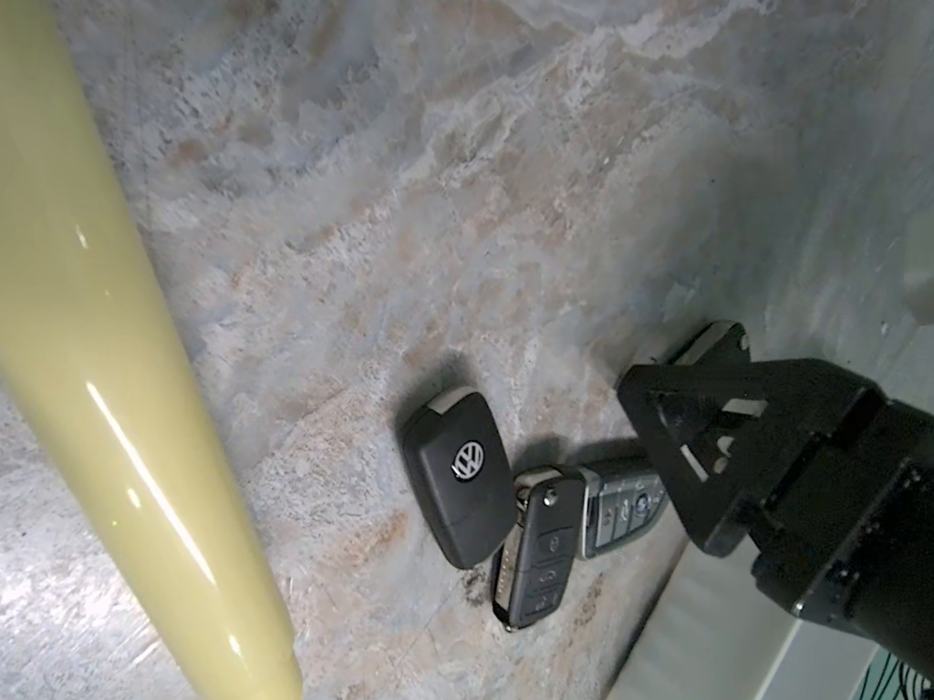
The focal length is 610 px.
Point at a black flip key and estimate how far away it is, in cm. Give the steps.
Pixel: (538, 550)
Opposite edges: (520, 628), (558, 468)
Apparent size = sqrt((558 - 520)^2 + (628 - 468)^2) = 164 px
True size: about 6.4 cm
Depth = focal length * true size / apparent size = 610 * 6.4 / 164 = 23.8 cm
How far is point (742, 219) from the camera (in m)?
0.274
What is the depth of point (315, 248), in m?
0.166
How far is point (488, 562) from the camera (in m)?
0.249
